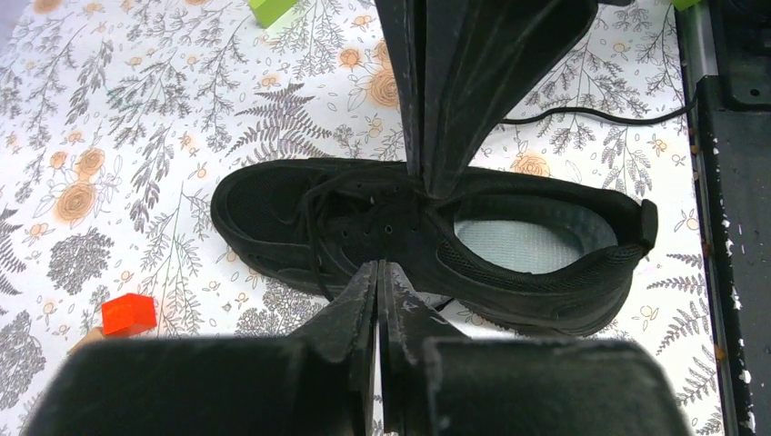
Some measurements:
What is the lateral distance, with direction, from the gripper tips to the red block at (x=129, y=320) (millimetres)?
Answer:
Left: 192mm.
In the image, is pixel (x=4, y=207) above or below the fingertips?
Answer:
Above.
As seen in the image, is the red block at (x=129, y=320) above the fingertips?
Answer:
No.
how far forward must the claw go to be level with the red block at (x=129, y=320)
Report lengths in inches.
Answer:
About 1.9in.
